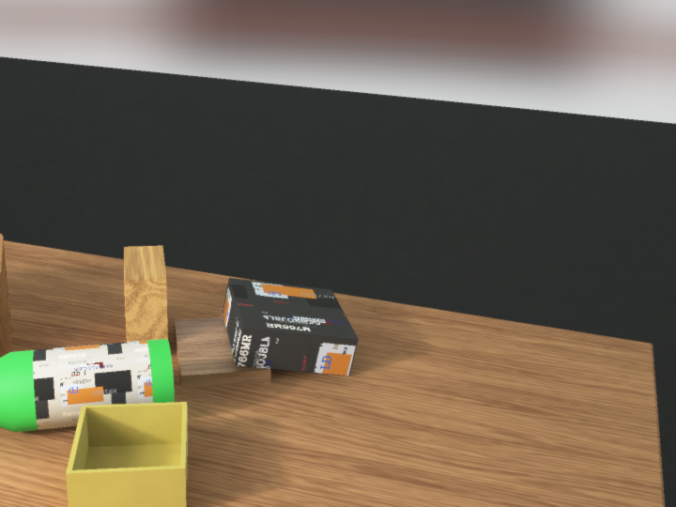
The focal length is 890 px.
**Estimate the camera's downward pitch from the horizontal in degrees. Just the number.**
21

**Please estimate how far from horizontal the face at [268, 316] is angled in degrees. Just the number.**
10

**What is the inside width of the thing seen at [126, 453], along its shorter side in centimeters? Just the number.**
6

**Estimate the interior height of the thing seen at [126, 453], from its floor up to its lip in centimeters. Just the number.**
3

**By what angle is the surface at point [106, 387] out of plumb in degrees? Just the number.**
22

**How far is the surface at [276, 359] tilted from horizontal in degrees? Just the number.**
90

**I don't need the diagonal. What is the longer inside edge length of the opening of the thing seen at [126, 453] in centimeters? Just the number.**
7

